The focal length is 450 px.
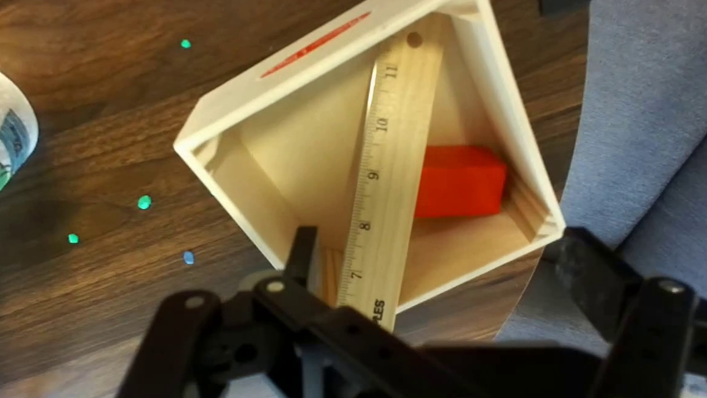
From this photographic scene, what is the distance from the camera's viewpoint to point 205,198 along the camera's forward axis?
25.7 centimetres

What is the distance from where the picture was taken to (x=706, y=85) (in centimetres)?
93.0

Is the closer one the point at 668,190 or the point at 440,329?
the point at 440,329

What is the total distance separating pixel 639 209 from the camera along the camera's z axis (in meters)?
1.078

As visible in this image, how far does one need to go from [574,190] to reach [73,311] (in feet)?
3.358

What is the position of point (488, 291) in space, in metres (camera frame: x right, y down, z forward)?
(0.095, 0.065, 0.317)

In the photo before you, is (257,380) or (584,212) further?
(584,212)

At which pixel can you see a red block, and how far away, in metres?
(462, 181), 0.232 metres

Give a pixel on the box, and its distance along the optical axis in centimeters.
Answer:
[233,104], 18.2 centimeters

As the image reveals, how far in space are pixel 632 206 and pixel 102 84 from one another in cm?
116.1

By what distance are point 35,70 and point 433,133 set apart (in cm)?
20.2

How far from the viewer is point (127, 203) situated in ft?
0.831

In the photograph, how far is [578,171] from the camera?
1011mm

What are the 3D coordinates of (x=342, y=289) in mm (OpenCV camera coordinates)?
(-6, 45, 225)

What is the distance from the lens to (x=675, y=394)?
2.86 inches

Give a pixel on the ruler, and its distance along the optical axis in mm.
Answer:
(385, 187), 218 mm

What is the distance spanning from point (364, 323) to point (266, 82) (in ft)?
0.395

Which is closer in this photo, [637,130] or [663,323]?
[663,323]

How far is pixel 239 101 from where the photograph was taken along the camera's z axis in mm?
179

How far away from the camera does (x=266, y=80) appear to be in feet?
0.605
